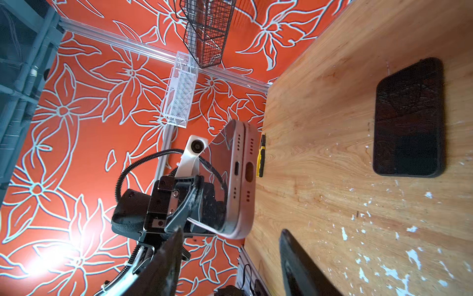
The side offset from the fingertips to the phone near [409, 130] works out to 24.8 centimeters to the right.
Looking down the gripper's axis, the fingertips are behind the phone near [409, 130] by 14.6 centimeters.
